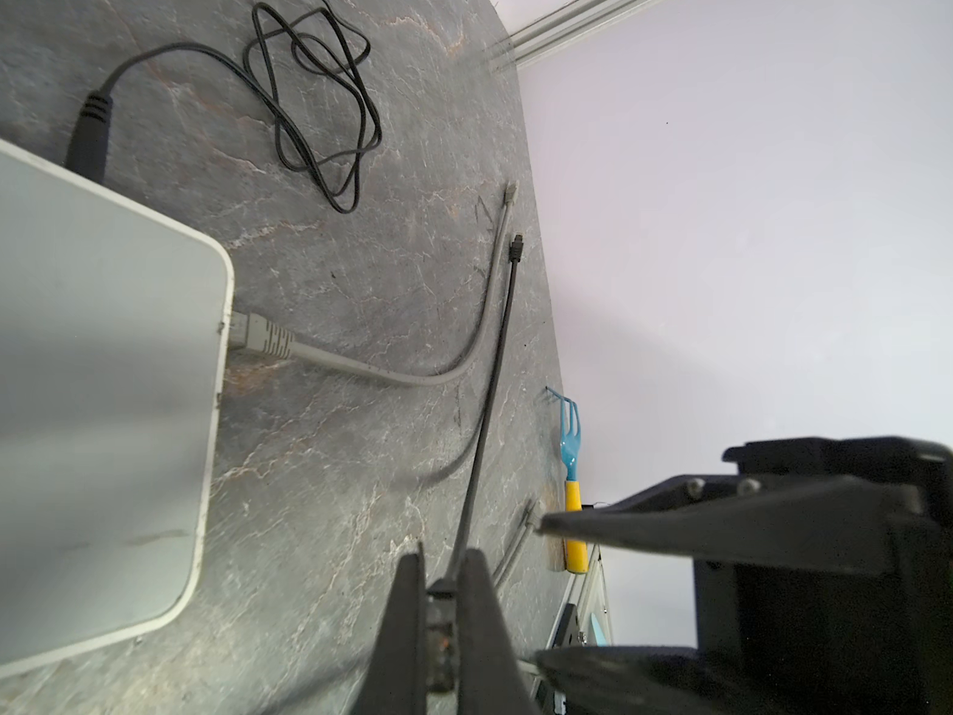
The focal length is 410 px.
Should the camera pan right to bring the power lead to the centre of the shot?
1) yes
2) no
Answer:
2) no
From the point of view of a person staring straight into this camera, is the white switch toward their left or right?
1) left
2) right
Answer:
2) right
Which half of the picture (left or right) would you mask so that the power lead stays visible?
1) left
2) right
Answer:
2) right
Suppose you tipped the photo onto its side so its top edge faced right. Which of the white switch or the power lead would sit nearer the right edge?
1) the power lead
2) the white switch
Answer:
1) the power lead
